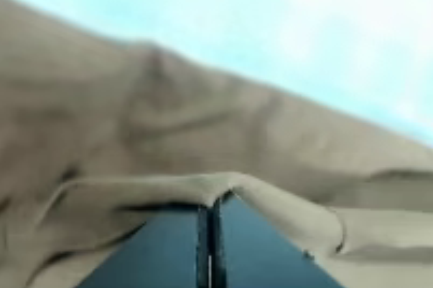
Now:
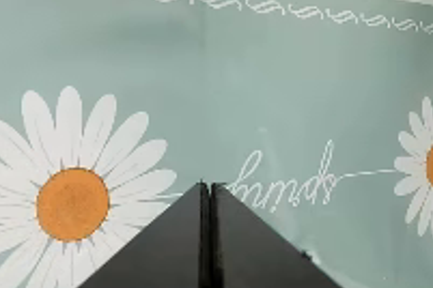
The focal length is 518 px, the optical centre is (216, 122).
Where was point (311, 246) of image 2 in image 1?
out of view
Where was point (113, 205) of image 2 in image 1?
out of view
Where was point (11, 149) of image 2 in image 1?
out of view
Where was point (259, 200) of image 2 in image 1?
out of view
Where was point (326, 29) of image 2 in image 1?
out of view
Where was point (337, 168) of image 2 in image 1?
out of view
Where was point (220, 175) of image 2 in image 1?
out of view
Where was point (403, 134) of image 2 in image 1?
out of view
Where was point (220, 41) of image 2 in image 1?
out of view
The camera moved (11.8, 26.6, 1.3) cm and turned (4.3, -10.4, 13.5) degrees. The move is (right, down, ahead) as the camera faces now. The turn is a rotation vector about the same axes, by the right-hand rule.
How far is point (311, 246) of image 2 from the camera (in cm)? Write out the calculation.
In image 1: out of view, so can't triangulate
Depth ~ 35.7 cm
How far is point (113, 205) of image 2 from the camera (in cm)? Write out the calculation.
In image 1: out of view, so can't triangulate
Depth ~ 27.5 cm
